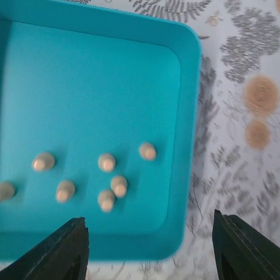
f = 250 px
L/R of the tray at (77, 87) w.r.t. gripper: left
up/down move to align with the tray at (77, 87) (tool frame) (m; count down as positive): -0.02
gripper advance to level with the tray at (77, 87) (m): 0.15
